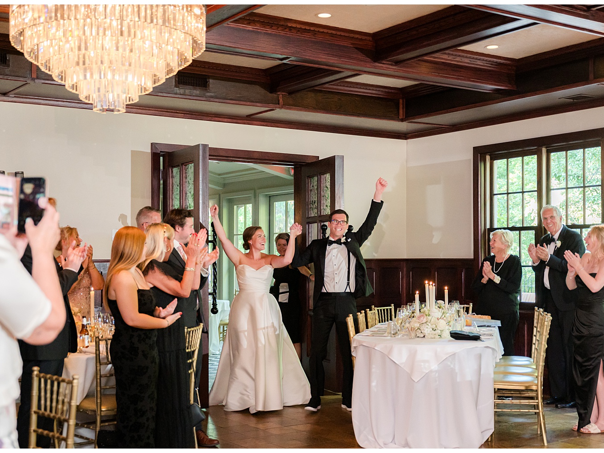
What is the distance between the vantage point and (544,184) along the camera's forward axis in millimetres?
7190

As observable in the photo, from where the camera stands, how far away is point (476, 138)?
789cm

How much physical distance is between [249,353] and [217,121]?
8.38ft

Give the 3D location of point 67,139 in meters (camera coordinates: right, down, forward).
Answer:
(-2.27, -0.84, 6.35)

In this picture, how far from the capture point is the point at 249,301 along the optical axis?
6401 millimetres

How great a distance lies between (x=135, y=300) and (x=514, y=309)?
4.19 metres

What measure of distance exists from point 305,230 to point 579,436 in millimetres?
3535

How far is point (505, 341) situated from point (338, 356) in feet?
6.15

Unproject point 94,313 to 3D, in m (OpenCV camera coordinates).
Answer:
(-1.69, 0.71, 5.34)

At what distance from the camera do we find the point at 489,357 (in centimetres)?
479

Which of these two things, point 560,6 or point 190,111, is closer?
point 560,6

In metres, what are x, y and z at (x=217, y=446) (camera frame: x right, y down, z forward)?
(-0.66, 1.73, 5.17)

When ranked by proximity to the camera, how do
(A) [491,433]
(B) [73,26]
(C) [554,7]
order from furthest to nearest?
(A) [491,433]
(C) [554,7]
(B) [73,26]

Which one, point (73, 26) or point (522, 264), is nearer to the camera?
point (73, 26)

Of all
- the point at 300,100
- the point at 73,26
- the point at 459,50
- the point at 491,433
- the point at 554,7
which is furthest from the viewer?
the point at 300,100

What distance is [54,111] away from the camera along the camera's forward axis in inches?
247

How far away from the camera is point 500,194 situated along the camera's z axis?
7.66 meters

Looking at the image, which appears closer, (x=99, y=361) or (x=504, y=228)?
(x=99, y=361)

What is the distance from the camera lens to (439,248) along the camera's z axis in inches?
325

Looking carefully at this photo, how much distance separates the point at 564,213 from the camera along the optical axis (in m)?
7.08

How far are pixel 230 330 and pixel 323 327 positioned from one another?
912mm

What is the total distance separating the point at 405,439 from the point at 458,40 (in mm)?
2895

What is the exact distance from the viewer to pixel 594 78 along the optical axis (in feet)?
19.0
